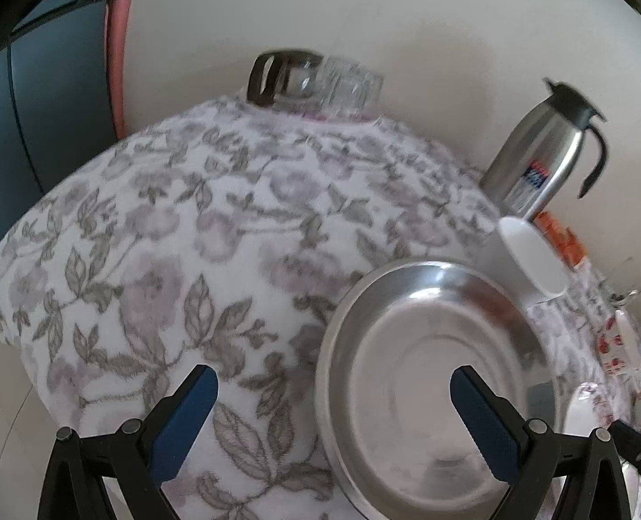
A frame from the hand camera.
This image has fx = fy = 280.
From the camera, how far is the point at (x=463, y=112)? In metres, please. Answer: 0.464 m
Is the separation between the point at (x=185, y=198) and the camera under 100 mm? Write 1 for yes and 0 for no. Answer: 0
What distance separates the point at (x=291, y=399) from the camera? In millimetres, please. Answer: 165 mm
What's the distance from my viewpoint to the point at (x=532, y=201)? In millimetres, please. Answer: 350 mm
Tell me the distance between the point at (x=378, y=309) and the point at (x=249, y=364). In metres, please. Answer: 0.111 m
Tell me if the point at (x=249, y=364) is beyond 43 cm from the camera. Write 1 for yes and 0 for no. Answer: 0
